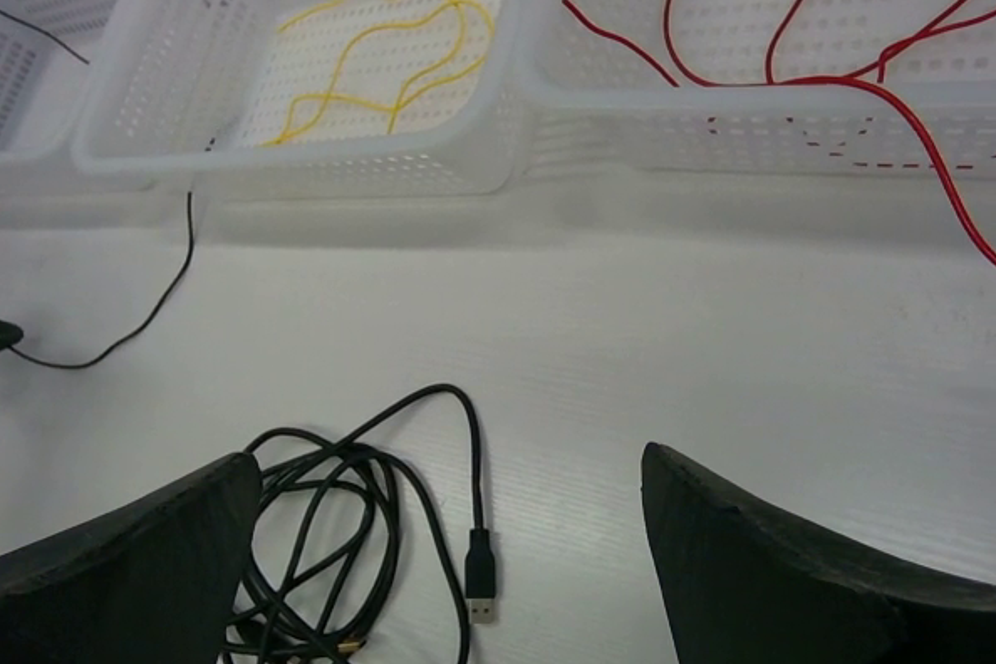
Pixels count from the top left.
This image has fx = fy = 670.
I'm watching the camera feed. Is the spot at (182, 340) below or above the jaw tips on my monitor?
above

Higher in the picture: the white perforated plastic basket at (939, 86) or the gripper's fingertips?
the white perforated plastic basket at (939, 86)

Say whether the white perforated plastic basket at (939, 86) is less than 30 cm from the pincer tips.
yep

